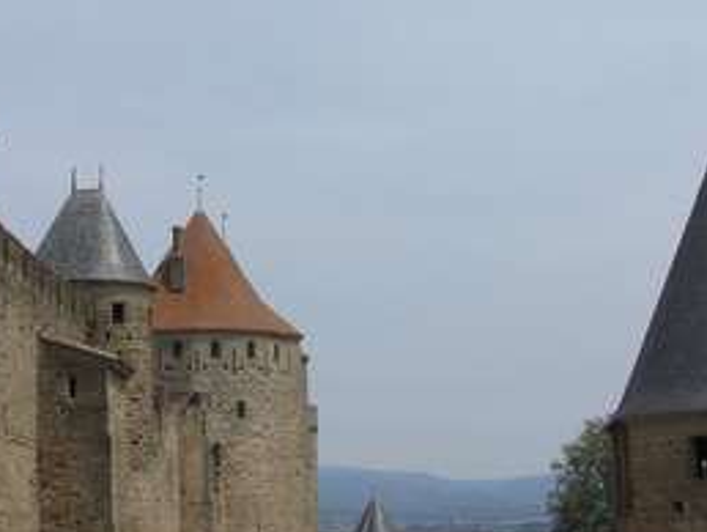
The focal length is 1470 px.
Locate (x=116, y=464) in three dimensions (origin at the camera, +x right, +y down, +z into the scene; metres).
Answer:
(-4.65, 3.90, 28.71)

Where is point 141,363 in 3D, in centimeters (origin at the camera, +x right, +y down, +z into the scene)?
(-503, 231, 3469)

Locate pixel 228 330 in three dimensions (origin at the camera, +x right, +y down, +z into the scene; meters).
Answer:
(-4.27, 2.20, 50.22)

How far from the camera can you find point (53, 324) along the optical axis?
3006 centimetres

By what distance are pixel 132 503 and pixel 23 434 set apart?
5.48 meters

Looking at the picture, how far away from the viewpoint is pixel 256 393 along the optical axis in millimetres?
50275

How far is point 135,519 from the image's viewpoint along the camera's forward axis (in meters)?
31.6

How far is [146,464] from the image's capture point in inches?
1341

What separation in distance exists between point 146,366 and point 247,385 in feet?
50.7

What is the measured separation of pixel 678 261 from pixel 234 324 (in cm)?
1910

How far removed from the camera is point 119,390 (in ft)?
98.7

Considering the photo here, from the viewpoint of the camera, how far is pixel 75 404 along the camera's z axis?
28.6m

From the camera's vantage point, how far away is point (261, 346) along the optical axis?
50.9 m

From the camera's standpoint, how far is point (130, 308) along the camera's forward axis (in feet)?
115

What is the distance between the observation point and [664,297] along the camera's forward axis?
115ft
